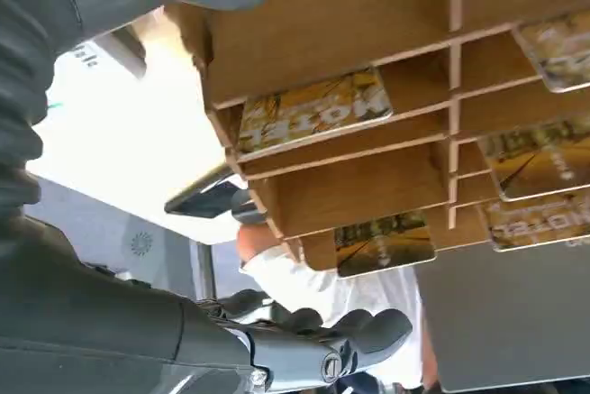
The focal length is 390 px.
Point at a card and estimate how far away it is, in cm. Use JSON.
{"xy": [314, 110], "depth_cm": 14.2}
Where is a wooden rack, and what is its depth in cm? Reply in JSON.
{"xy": [356, 185], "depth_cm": 24.5}
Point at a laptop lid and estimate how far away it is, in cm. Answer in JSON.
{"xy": [553, 307], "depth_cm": 36.3}
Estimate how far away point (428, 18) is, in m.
0.152
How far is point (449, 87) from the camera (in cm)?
16.7
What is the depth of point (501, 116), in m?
0.185
